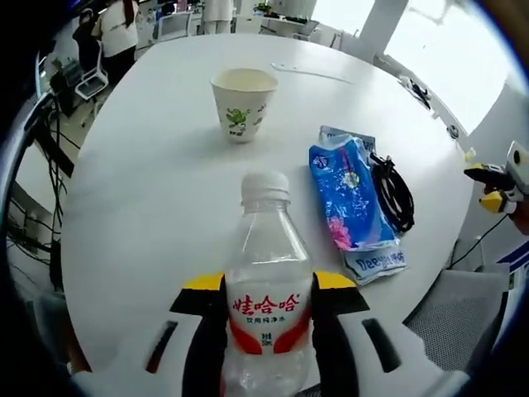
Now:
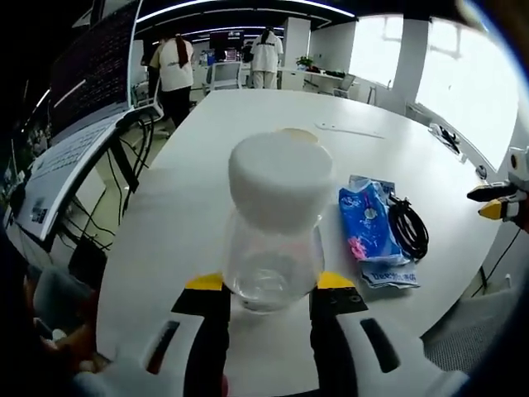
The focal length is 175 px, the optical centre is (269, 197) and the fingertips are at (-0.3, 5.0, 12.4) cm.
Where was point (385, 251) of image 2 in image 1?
[373, 233]
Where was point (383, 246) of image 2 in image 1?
[371, 225]
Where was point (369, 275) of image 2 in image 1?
[354, 265]
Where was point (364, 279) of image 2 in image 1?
[348, 269]
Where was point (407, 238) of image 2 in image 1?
[392, 208]
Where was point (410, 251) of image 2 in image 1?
[395, 223]
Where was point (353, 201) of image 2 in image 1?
[328, 163]
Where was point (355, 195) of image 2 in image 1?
[330, 154]
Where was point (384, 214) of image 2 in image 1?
[370, 181]
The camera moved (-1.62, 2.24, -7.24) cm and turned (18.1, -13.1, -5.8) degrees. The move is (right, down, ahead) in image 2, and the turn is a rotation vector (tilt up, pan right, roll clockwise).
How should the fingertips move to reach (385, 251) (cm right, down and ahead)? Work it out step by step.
In image 1: (373, 233)
Lens distortion: large, but it mostly cancels out here
Without the rotation = (373, 233) rotated by (-18.1, 13.1, 5.8) degrees = (452, 330)
Disparity in y = 330 − 251 = 79 px
Pixels from centre = 330 − 197 = 133 px
Depth = (focal length × move down − pixels from centre × move ahead) / disparity = (175 × 2.24 − 133 × (-7.24)) / 79 = (392 − (-962.92)) / 79 = 1354.92 / 79 = 17.2 cm
Right of the camera ≈ 14.2 cm
Down from the camera ≈ 6.7 cm
From the fingertips = (right, down, depth) − fingertips = (14.2, 6.7, 17.2) − (-0.3, 5.0, 12.4) = (14.5, 1.7, 4.8) cm
Would the fingertips close on that exact spot? no
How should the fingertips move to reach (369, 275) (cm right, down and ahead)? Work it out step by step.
In image 1: (354, 265)
Lens distortion: large, but it mostly cancels out here
Without the rotation = (354, 265) rotated by (-18.1, 13.1, 5.8) degrees = (427, 378)
Disparity in y = 378 − 275 = 103 px
Pixels from centre = 378 − 197 = 181 px
Depth = (focal length × move down − pixels from centre × move ahead) / disparity = (175 × 2.24 − 181 × (-7.24)) / 103 = (392 − (-1310.44)) / 103 = 1702.44 / 103 = 16.5 cm
Right of the camera ≈ 11.6 cm
Down from the camera ≈ 9.2 cm
From the fingertips = (right, down, depth) − fingertips = (11.6, 9.2, 16.5) − (-0.3, 5.0, 12.4) = (11.9, 4.2, 4.1) cm
Would the fingertips close on that exact spot? no
